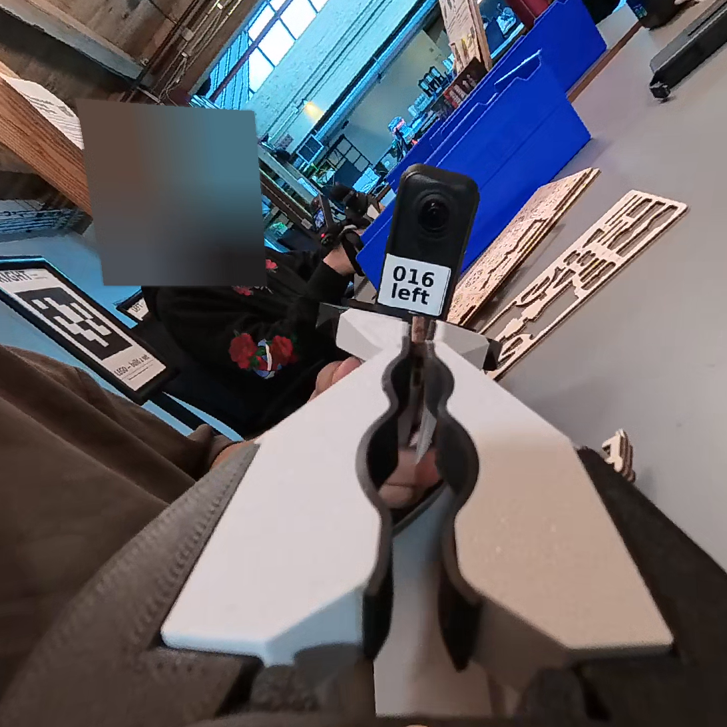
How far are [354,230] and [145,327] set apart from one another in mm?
527

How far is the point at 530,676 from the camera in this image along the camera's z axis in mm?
65

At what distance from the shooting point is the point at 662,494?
0.18m

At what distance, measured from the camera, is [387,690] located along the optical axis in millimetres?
231

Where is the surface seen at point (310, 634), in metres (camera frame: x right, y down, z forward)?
(-0.006, 0.034, 0.065)

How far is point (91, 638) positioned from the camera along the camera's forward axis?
0.07 m

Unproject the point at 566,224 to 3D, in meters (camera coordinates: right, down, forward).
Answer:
(0.175, -0.117, 0.447)

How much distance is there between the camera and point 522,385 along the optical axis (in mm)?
322

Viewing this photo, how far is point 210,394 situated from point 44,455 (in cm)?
93.4

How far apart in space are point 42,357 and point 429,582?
1.024ft

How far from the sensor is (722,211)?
0.27m

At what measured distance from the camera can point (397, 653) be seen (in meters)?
0.24

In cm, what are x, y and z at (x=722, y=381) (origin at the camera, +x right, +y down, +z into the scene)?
(13.9, 0.7, 19.4)

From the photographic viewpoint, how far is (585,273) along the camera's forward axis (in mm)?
349

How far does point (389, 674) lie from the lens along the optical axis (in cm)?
23.7
